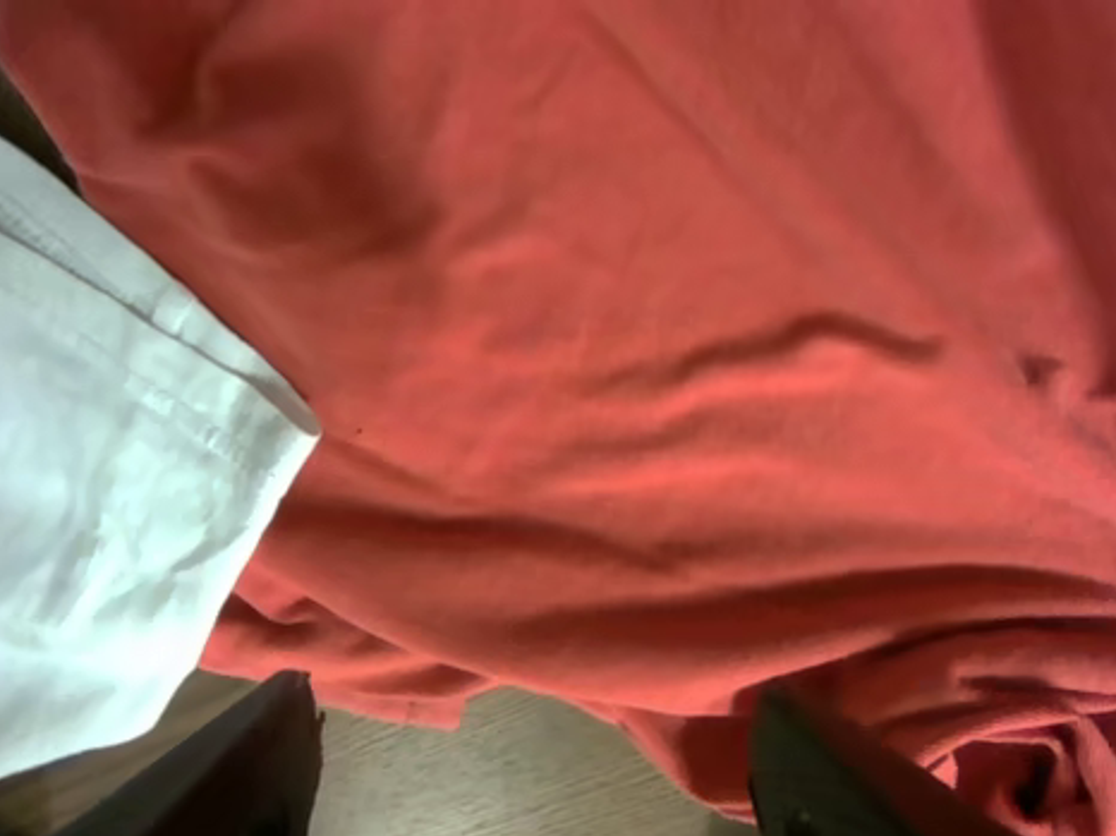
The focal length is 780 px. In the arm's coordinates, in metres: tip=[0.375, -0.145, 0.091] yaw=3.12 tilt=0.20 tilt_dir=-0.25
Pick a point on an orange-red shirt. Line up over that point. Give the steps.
Orange-red shirt: pixel (736, 360)
Where the gripper would land: (617, 422)
Gap right in the image ≈ 0.027 m
Gap up in the image ≈ 0.018 m
Image right, in the arm's axes = (cos(yaw), sin(yaw)) = (cos(3.12), sin(3.12)) = (-1.000, 0.022)
Image up, in the arm's axes = (-sin(yaw), cos(yaw)) = (-0.022, -1.000)
Move = gap right × image right + gap up × image up = 0.027 × (-1.000, 0.022) + 0.018 × (-0.022, -1.000) = (-0.027, -0.017) m
New position = tip + move = (0.375, -0.145) + (-0.027, -0.017) = (0.348, -0.162) m
Length of the move = √((-0.027)² + (-0.017)²) = 0.032 m
Lined up before the move (within 0.02 m)? 0.032 ≥ 0.02, so no
